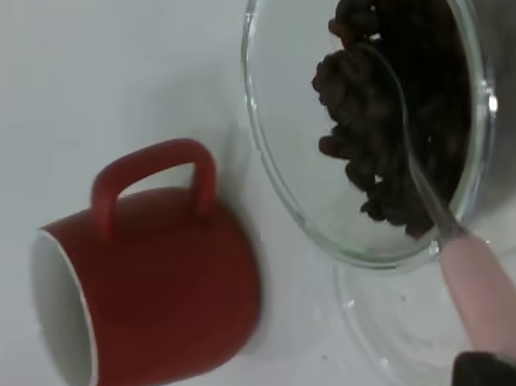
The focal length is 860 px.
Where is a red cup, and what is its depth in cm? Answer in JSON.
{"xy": [145, 278], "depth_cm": 36.8}
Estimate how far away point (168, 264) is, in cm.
37.5
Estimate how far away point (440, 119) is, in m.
0.18
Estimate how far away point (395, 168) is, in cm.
19.2
